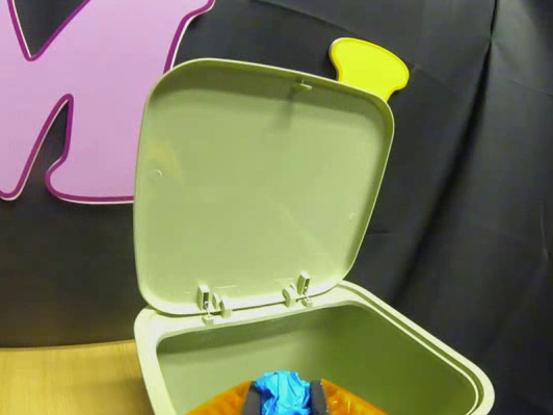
(1) Pick the nearer of the pale green bin @ 387,363 and pixel 56,408.
Solution: pale green bin @ 387,363
(2) Can you estimate how far the blue crumpled paper @ 283,401 is from pixel 222,399? Give it in mm.
Solution: 25
(3) Give me the range from the camera to the blue crumpled paper @ 283,401. Give it in mm.
Solution: 112
(4) If you measured from the camera, would pixel 159,158 or pixel 142,412 be closer?
Solution: pixel 159,158
(5) Camera distance of pixel 222,399? Give it in mm.
Solution: 111
